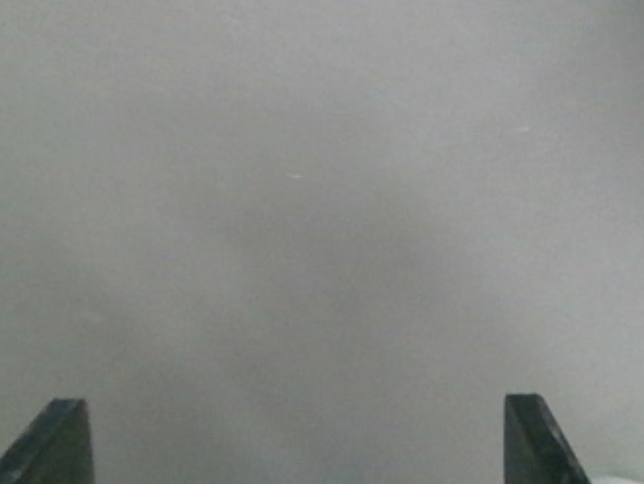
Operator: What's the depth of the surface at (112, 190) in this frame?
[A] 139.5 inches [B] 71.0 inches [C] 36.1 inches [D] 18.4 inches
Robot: [D]
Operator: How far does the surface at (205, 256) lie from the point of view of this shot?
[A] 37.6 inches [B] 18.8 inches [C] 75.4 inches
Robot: [B]
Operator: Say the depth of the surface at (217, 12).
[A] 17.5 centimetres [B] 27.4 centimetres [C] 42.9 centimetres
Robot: [C]
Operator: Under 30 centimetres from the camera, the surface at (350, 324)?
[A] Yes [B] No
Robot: [B]
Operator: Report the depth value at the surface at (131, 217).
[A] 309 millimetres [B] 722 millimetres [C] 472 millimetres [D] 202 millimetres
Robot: [C]
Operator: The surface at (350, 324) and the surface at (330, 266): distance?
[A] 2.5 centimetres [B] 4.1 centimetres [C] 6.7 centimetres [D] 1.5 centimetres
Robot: [B]
